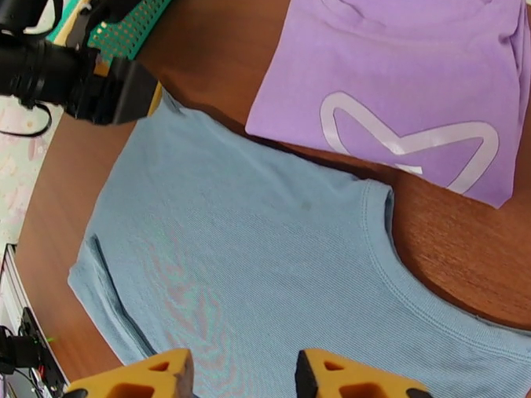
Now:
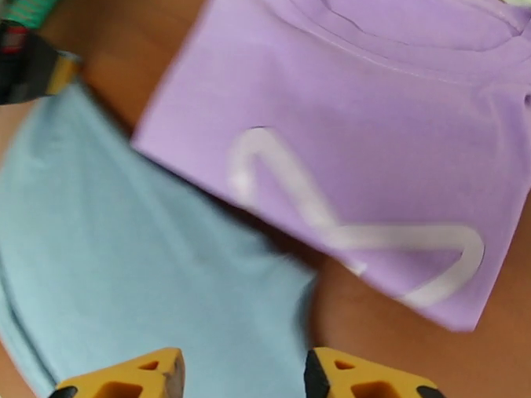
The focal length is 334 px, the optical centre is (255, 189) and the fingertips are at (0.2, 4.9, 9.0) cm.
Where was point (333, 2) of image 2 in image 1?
[364, 12]
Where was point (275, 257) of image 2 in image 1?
[361, 183]
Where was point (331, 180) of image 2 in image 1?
[387, 110]
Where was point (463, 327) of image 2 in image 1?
[503, 197]
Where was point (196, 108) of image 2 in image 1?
[290, 94]
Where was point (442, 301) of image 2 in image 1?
[480, 178]
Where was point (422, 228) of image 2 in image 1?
[452, 131]
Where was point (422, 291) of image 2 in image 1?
[463, 174]
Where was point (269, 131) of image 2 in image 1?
[340, 94]
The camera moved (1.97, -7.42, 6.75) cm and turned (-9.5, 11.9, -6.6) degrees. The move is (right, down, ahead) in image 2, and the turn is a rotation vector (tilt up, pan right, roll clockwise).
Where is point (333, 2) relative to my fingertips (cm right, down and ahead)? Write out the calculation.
Same point in image 1: (364, 12)
Lens distortion: too large to triangulate
Depth by eye ~ 15.5 cm
Right of the camera ~ 4.3 cm
Down from the camera ~ -10.2 cm
From the fingertips = (right, down, depth) - fingertips = (4.3, -10.2, 15.5) - (0.2, 4.9, 9.0) = (4.1, -15.1, 6.5) cm
Between the fingers? no
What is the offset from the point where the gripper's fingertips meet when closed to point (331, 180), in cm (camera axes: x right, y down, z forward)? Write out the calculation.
Same point in image 1: (387, 110)
Lens distortion: small
Without the rotation = (387, 110) rotated by (9.5, -11.9, 6.6) degrees = (327, 67)
Disparity in y = 67 - 180 = -113 px
Pixels from centre = 67 - 189 = -122 px
Depth = (focal length * move down - pixels from centre * move ahead) / disparity = (334 * (-7.42) - (-122) * 6.75) / (-113) = (-2478.28 - (-823.5)) / (-113) = -1654.78 / (-113) = 14.6 cm
Right of the camera ~ 3.5 cm
Down from the camera ~ -0.4 cm
From the fingertips = (right, down, depth) - fingertips = (3.5, -0.4, 14.6) - (0.2, 4.9, 9.0) = (3.3, -5.3, 5.6) cm
Between the fingers? no
